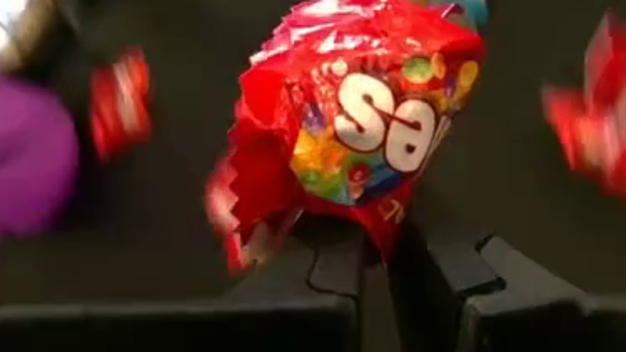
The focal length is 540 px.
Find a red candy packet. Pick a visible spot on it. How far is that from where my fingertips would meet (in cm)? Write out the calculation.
Where the fingertips would meet: at (383, 188), depth ≈ 10.9 cm
Red candy packet: at (359, 79), depth ≈ 8.3 cm
Ahead = object depth − fingertip depth = 8.3 − 10.9 = -2.6 cm
Right of the fingertips ≈ -0.6 cm
Down from the fingertips ≈ -2.1 cm
Straight-line distance = √(ahead² + right² + down²) = √((-2.6)² + (-0.6)² + (-2.1)²) = 3.4 cm
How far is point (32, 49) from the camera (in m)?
0.68
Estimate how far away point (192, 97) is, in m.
0.50
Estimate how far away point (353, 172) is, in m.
0.08
